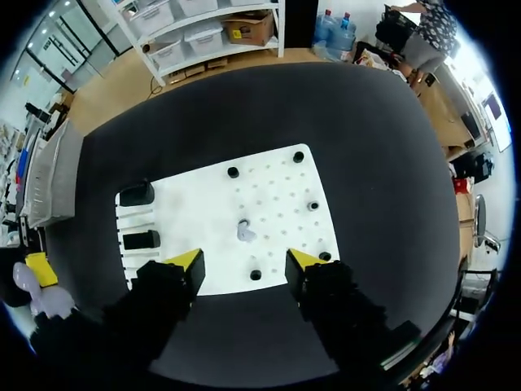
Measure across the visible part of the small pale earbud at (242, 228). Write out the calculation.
Real size ≈ 2.2 cm
Opposite edges: (239, 221), (249, 241)
Size in the image = √((249 - 239)² + (241 - 221)²) = 22 px
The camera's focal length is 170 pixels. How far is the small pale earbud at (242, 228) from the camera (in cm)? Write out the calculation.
Depth = focal length · real size / size in the image = 170 · 2.2 / 22 = 17.0 cm
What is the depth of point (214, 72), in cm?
122.4
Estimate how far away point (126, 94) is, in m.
1.320
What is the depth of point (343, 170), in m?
0.200
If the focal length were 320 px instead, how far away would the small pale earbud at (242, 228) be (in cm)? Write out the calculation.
Depth = focal length · real size / size in the image = 320 · 2.2 / 22 = 32.0 cm
